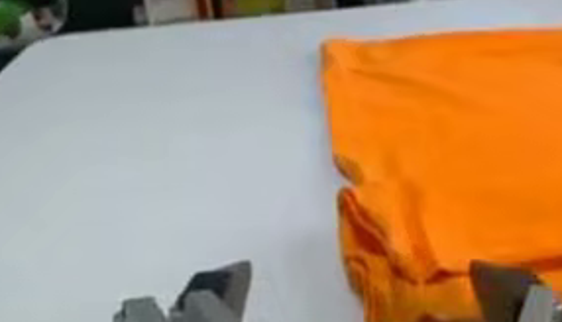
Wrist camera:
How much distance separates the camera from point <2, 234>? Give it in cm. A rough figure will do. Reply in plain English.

About 32 centimeters from the camera.

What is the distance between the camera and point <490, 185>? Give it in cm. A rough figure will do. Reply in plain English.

About 31 centimeters from the camera.

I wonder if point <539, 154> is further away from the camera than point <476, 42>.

no

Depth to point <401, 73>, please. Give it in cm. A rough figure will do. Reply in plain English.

Maybe 44 centimeters.

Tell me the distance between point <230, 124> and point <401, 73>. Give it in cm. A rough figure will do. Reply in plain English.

Straight line: 13 centimeters.

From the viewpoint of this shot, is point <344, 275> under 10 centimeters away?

no

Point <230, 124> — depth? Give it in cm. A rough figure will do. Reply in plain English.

Looks like 40 centimeters.

